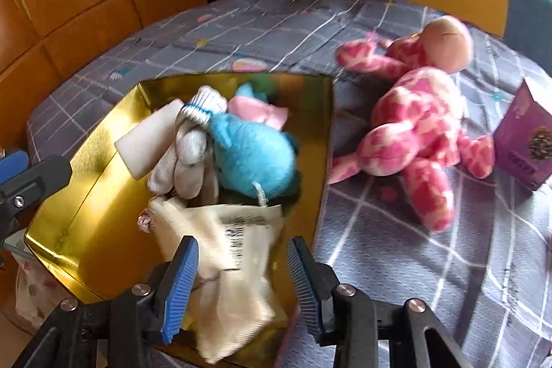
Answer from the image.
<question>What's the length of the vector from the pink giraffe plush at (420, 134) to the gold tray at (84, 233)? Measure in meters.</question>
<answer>0.356</answer>
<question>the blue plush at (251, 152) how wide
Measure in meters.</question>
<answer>0.063</answer>
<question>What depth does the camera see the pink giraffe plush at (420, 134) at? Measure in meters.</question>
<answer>0.169</answer>
